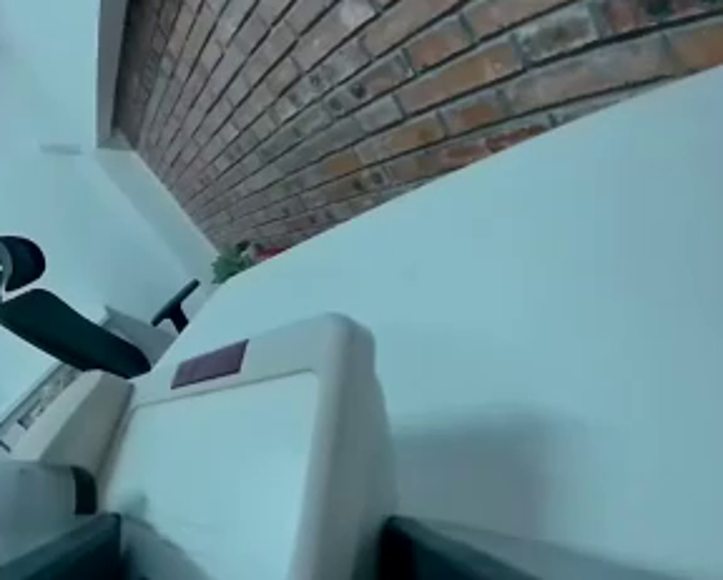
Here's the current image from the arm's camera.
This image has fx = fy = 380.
[request] please estimate depth for the surface at <571, 387>
Answer in a sentence.
[reply] The distance from the camera to the surface at <571, 387> is 133 mm.
[request] In this photo, does the surface at <176, 106> lie less than 470 mm from the point the shot was taken from?
[reply] no
[request] Compared to the surface at <558, 317>, how much farther from the lens is the surface at <430, 11>? Answer in a sentence.
[reply] The depth gap between the surface at <558, 317> and the farther surface at <430, 11> is 347 mm.
[request] Out of the surface at <259, 322> and the surface at <345, 212>, which is closer in? Answer in a sentence.
[reply] Of the surface at <259, 322> and the surface at <345, 212>, nearest the camera position is the surface at <259, 322>.
[request] How far is the surface at <41, 136> from me, looking through this camera? Answer in a sentence.
[reply] Relative to the camera, the surface at <41, 136> sits at a depth of 1465 mm.
[request] Let me check the distance from the surface at <41, 136> to the surface at <176, 106>. Answer in a sentence.
[reply] The actual distance between the surface at <41, 136> and the surface at <176, 106> is close to 1089 mm.
[request] what's the real distance the surface at <345, 212> to the surface at <558, 317>
Answer in a sentence.
[reply] The straight-line distance between the surface at <345, 212> and the surface at <558, 317> is 868 mm.
